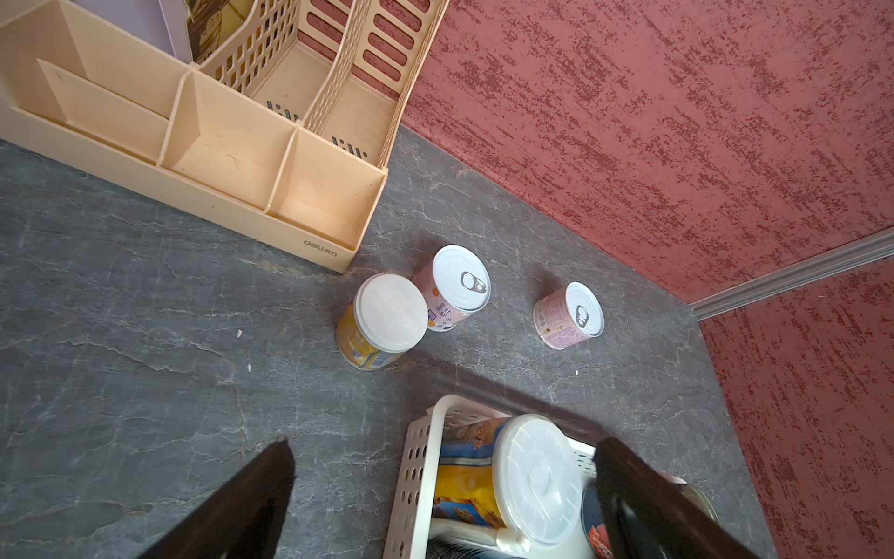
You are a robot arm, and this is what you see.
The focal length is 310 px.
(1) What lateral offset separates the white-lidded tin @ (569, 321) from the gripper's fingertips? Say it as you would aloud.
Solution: right by seven inches
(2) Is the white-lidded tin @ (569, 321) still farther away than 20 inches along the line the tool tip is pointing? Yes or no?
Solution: no
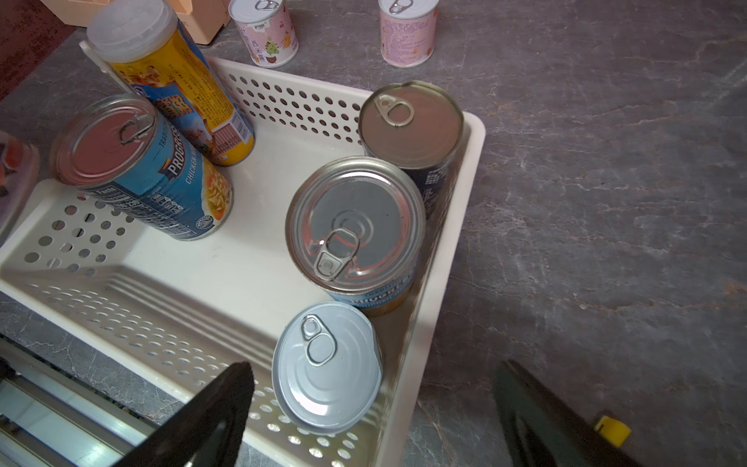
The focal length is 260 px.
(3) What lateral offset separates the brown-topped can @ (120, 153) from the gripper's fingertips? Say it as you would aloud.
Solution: left by eight inches
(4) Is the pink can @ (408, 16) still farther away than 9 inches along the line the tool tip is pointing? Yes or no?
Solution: yes
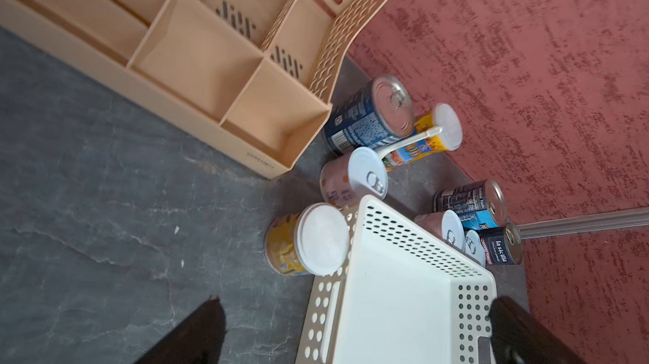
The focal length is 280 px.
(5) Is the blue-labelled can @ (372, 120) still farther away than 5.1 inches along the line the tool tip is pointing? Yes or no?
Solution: yes
